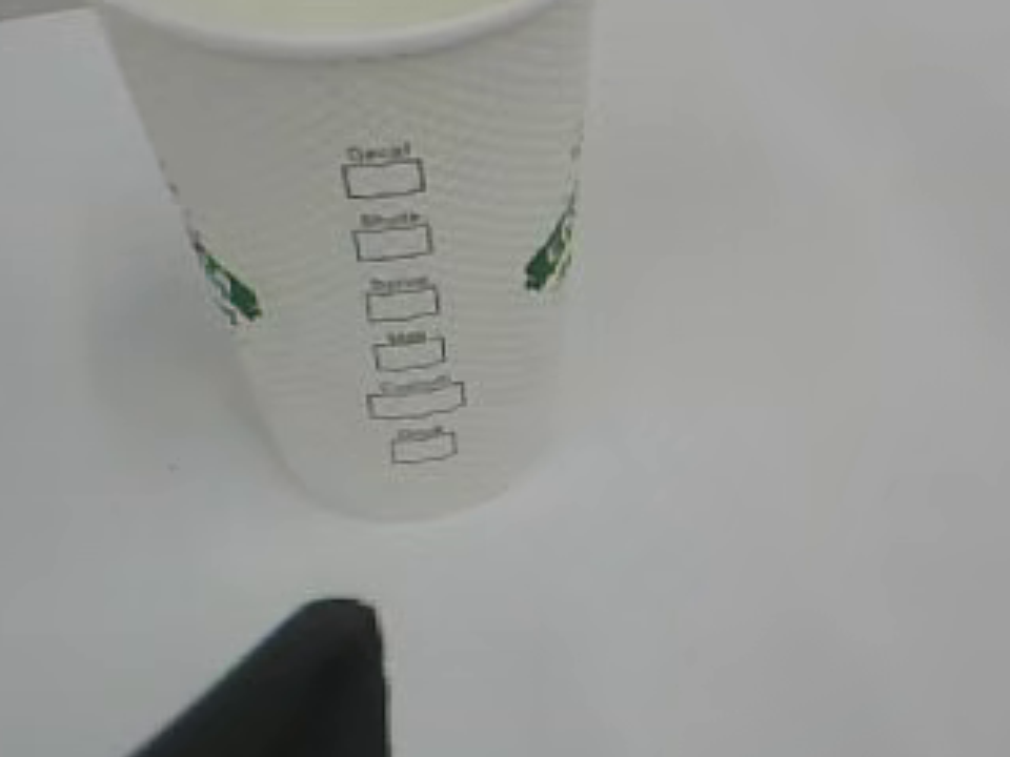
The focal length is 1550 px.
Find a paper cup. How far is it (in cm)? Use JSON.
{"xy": [345, 149], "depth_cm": 23.5}
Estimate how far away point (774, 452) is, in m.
0.324
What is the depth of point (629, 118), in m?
0.420
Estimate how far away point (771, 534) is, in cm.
30.7
